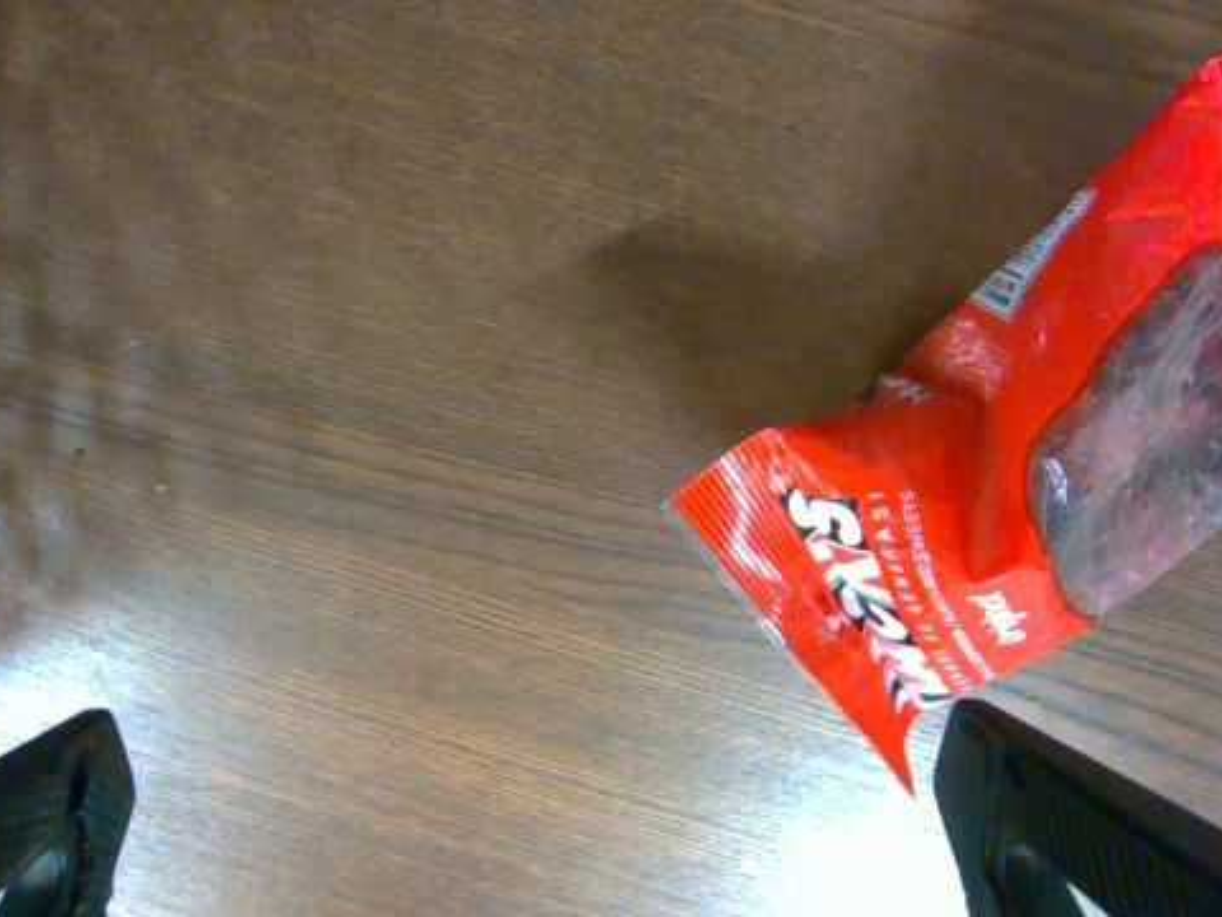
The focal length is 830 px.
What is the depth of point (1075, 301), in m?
0.176
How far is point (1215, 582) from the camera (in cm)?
23.1
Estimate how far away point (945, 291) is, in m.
0.221
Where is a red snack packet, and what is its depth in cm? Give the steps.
Location: (930, 531)
Endpoints: (978, 288), (1190, 550)
Span in the image = sqrt((1190 - 978)**2 + (550 - 288)**2) = 337 px
Physical span ~ 7.6 cm
Depth = focal length * physical span / span in the image = 830 * 7.6 / 337 = 18.7 cm
